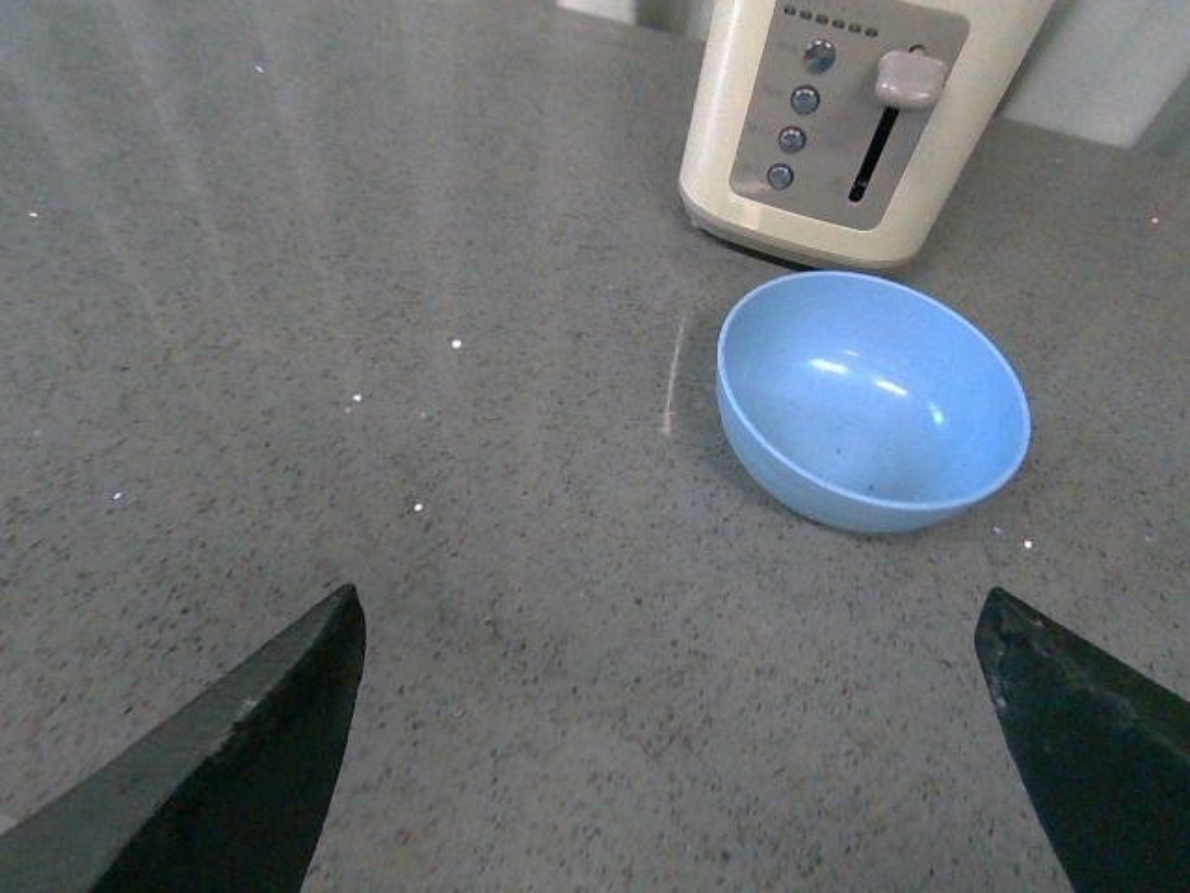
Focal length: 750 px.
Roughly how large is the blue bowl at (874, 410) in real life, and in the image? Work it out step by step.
True size ≈ 13.2 cm
Edge pixels: (718, 402), (1025, 402)
Size in the image = 1025 − 718 = 307 px
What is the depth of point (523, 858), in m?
0.23
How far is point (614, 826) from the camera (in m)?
0.24
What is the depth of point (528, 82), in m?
0.57
